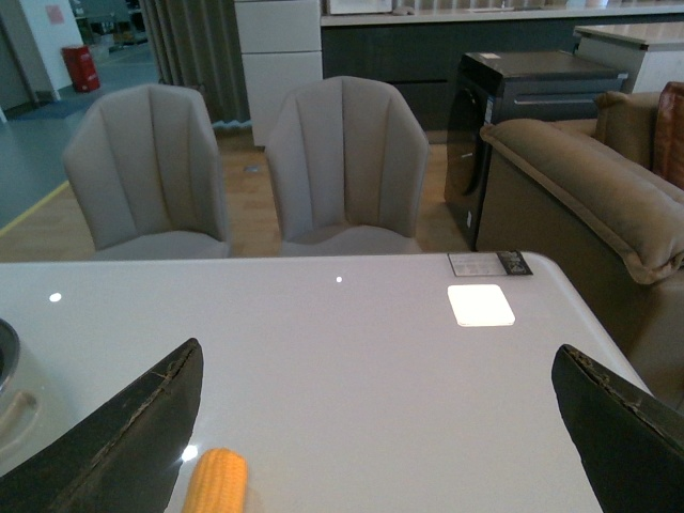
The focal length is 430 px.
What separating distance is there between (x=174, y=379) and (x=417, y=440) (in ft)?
1.455

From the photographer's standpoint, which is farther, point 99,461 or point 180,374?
point 180,374

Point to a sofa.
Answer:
[588, 203]

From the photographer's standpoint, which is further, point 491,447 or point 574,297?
point 574,297

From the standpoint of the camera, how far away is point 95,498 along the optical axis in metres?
0.063

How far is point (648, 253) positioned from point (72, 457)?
3.603 feet

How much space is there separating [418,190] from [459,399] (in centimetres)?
72.6

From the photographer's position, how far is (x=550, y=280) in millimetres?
734

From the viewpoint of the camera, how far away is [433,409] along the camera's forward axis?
20.10 inches

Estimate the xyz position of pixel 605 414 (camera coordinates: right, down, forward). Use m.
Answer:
(0.051, 0.030, 0.082)

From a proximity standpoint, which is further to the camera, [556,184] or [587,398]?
[556,184]

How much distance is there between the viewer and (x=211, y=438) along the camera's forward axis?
470 millimetres

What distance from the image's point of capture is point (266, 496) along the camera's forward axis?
16.23 inches

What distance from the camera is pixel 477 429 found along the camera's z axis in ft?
1.596

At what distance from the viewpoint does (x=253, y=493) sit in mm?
414

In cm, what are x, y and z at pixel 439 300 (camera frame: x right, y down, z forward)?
(15.8, 6.4, 69.2)

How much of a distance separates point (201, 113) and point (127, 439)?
3.984 feet

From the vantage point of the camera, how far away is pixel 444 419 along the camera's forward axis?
19.62 inches
